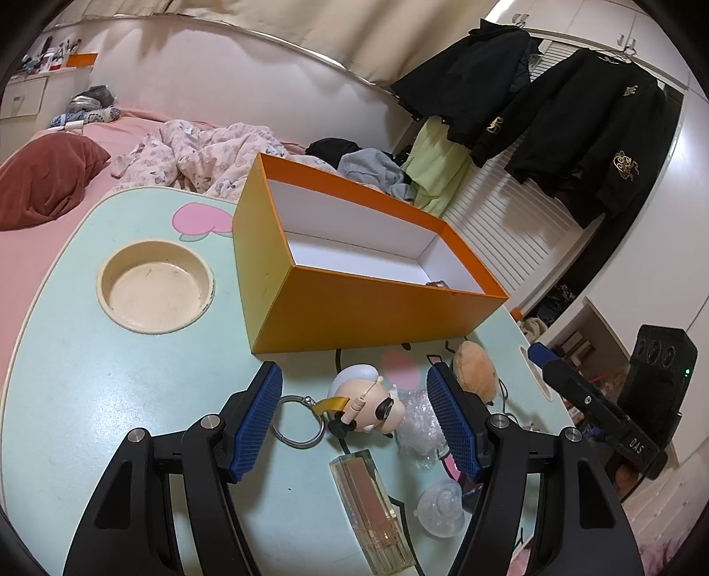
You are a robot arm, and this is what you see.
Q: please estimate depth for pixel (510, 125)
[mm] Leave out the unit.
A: 701
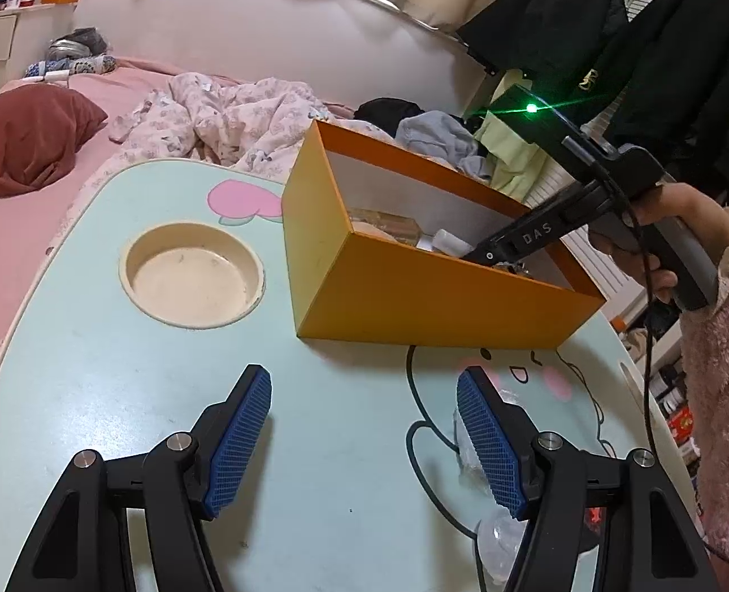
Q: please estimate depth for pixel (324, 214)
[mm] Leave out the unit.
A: 162
